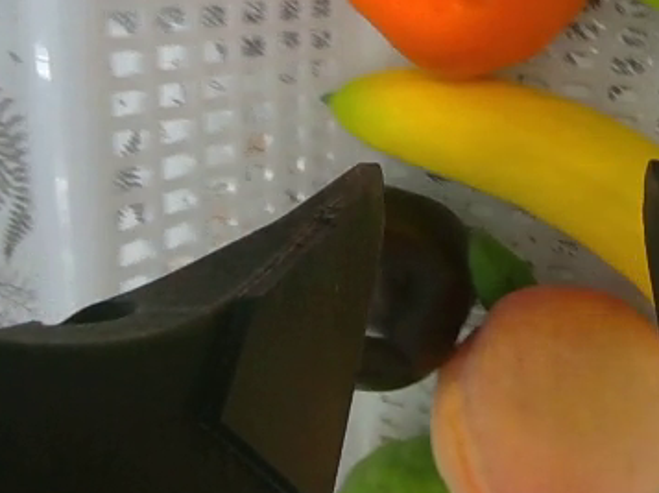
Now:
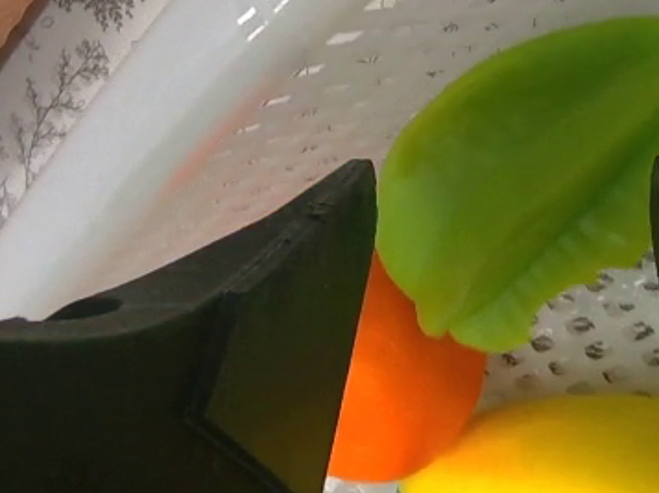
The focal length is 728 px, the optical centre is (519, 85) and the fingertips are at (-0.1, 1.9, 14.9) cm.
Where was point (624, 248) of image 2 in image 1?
out of view
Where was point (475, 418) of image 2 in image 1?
[487, 75]
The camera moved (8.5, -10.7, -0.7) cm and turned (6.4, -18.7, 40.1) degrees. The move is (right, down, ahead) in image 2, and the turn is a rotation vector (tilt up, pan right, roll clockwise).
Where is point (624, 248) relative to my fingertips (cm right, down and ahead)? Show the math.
Same point in image 1: out of view, so can't triangulate
Depth ≈ 15.9 cm
Right of the camera = (x - centre x) * depth / focal length = (624 - 519) * 15.9 / 728 = 2.3 cm
Down from the camera = (y - centre y) * depth / focal length = (248 - 85) * 15.9 / 728 = 3.6 cm
Offset = (right, down, depth) - fingertips = (2.3, 3.6, 15.9) - (-0.1, 1.9, 14.9) = (2.4, 1.7, 1.0) cm
Between the fingers? no
